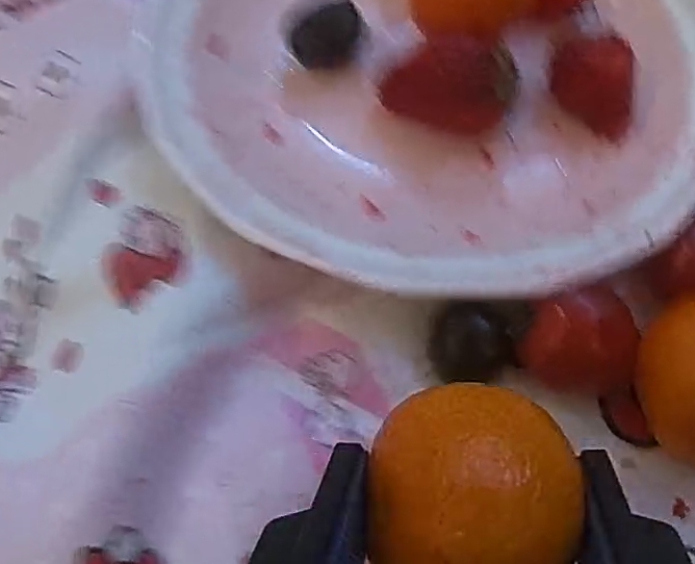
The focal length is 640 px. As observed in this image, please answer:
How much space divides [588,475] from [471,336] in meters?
0.063

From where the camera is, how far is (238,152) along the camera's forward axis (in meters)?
0.189

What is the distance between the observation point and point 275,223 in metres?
0.165

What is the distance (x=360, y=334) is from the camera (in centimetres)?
17.4

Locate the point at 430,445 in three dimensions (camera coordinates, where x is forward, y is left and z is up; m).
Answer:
(0.099, -0.013, -0.026)

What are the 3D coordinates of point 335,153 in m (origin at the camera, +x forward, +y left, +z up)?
(0.198, 0.004, 0.040)

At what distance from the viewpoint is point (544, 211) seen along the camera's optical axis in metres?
0.185

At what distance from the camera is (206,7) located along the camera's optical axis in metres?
0.205

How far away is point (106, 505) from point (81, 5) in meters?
0.165

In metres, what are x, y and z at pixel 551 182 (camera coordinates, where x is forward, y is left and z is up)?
(0.193, -0.064, 0.032)

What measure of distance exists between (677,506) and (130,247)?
0.168 m

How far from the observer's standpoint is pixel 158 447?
155mm

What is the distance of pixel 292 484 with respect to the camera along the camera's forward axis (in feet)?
0.514

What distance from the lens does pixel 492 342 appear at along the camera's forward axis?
0.521ft

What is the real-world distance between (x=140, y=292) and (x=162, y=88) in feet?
0.200

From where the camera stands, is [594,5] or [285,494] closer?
[285,494]

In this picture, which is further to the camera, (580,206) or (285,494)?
(580,206)

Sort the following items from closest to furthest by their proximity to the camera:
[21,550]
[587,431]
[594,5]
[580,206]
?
[21,550] → [587,431] → [580,206] → [594,5]

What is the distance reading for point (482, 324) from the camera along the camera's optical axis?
16.0 cm

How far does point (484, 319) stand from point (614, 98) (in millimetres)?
88

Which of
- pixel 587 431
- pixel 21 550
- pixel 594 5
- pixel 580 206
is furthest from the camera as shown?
pixel 594 5

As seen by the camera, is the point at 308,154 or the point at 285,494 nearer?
the point at 285,494

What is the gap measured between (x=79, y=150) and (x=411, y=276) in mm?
115
